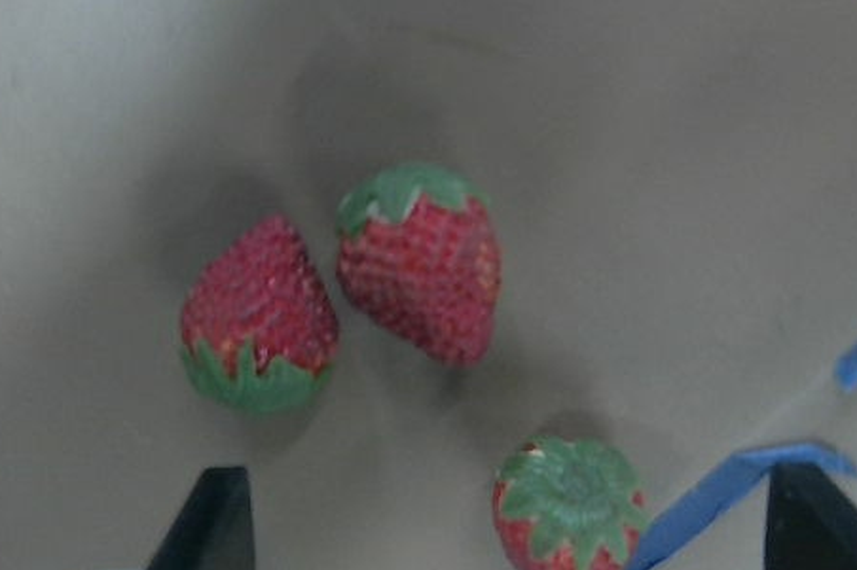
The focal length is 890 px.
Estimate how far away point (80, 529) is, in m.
0.218
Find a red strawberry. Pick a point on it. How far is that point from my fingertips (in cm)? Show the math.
Where the fingertips would meet: pixel (505, 495), depth ≈ 15.9 cm
Red strawberry: pixel (260, 322), depth ≈ 16.9 cm
Ahead = object depth - fingertip depth = 16.9 - 15.9 = 1.0 cm
Right of the fingertips ≈ -4.6 cm
Down from the fingertips ≈ -3.1 cm
Total distance = √(ahead² + right² + down²) = √(1.0² + (-4.6)² + (-3.1)²) = 5.6 cm
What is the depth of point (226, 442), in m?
0.207
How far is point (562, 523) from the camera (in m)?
0.175
